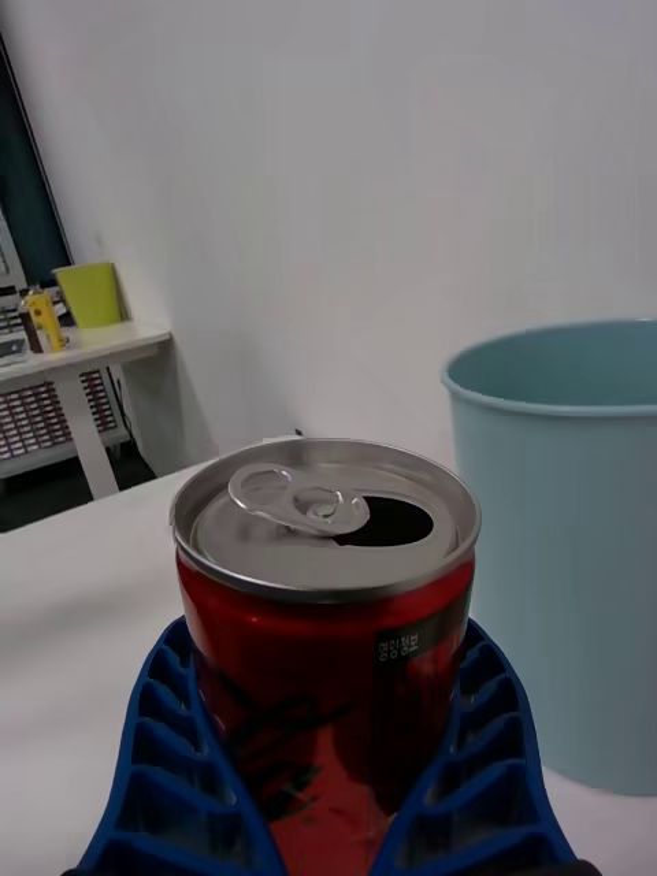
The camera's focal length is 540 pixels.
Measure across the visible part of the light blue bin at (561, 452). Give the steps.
Physical span ~ 25.7 cm
Opposite edges: (550, 329), (550, 765)
Apparent span = 765 - 329 = 436 px
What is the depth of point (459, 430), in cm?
27.0
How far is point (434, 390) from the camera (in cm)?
55.3
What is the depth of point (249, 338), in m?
0.970
